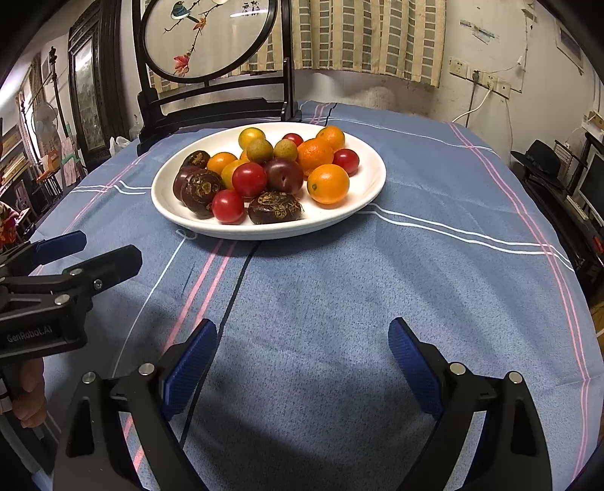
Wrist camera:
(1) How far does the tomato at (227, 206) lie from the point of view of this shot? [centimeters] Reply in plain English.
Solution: The range from the camera to the tomato at (227, 206) is 18.0 cm.
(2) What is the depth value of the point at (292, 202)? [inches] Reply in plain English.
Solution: The point at (292, 202) sits 7.1 in from the camera.
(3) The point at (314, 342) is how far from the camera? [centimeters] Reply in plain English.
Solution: The point at (314, 342) appears at a camera distance of 13.2 cm.
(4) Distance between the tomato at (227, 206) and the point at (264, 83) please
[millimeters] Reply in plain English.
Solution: distance from the tomato at (227, 206) to the point at (264, 83) is roughly 316 mm
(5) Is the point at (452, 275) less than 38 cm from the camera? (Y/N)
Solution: Y.
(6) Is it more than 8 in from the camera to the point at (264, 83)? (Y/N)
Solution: Y.
